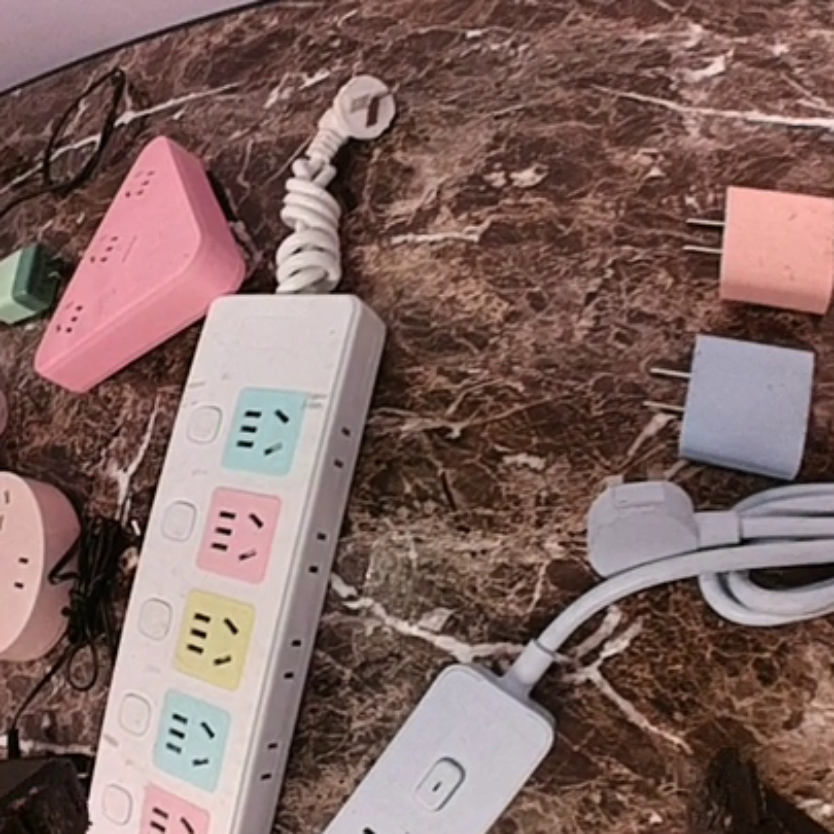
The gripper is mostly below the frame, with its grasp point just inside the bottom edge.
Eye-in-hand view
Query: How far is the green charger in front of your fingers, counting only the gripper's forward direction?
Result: 13.2 inches
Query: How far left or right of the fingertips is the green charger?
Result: 8.8 inches left
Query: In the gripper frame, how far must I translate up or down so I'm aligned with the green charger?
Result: 0.6 inches up
